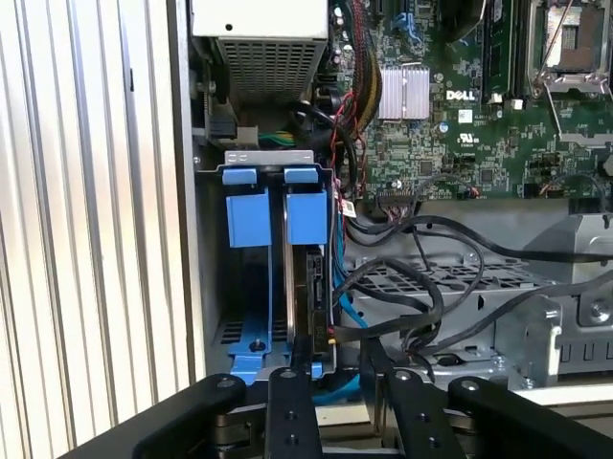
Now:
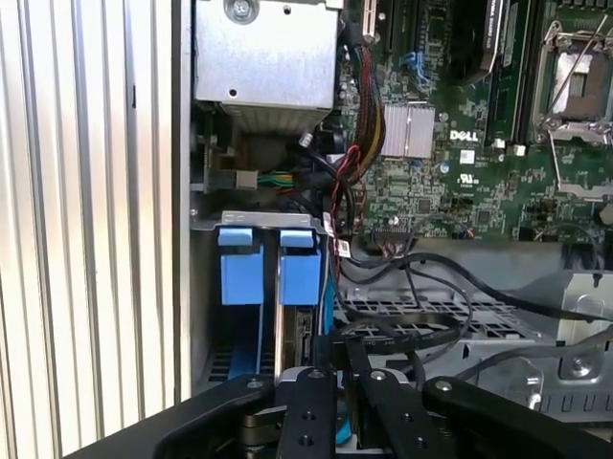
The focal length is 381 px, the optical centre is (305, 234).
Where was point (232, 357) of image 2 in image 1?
[243, 324]
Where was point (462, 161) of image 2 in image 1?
[460, 120]
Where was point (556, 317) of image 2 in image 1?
[569, 263]
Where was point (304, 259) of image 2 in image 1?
[309, 197]
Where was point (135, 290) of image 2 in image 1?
[143, 270]
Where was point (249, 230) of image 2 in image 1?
[253, 170]
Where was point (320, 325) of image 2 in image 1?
[330, 268]
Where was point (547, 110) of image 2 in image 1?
[541, 64]
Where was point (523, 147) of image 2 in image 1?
[520, 101]
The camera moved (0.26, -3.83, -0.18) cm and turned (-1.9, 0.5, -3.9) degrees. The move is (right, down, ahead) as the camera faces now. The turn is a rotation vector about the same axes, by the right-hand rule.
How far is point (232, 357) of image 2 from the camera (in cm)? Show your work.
In image 1: (243, 324)
Lens distortion: small
With the camera's turn undone = (243, 324) rotated by (1.9, -0.5, 3.9) degrees = (235, 306)
Parallax in y = 306 − 357 = -51 px
Pixels from centre = 306 − 234 = 72 px
Depth = (focal length × move down − pixels from centre × move ahead) / parallax = (381 × (-3.83) − 72 × (-0.18)) / (-51) = (-1459.23 − (-12.96)) / (-51) = -1446.27 / (-51) = 28.4 cm
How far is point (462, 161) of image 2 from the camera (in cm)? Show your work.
In image 1: (460, 120)
Lens distortion: small
With the camera's turn undone = (460, 120) rotated by (1.9, -0.5, 3.9) degrees = (466, 117)
Parallax in y = 117 − 161 = -44 px
Pixels from centre = 117 − 234 = -117 px
Depth = (focal length × move down − pixels from centre × move ahead) / parallax = (381 × (-3.83) − (-117) × (-0.18)) / (-44) = (-1459.23 − 21.06) / (-44) = -1480.29 / (-44) = 33.6 cm
